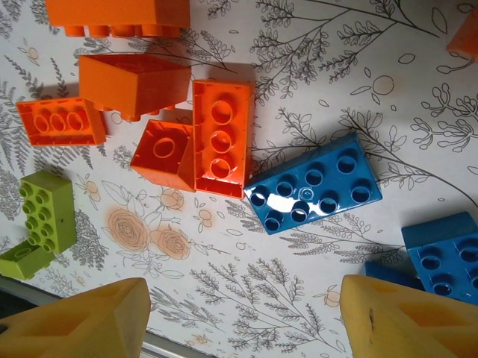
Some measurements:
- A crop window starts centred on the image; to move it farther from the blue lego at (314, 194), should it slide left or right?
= left
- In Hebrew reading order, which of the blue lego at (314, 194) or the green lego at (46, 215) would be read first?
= the blue lego
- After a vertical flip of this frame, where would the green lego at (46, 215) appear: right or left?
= left
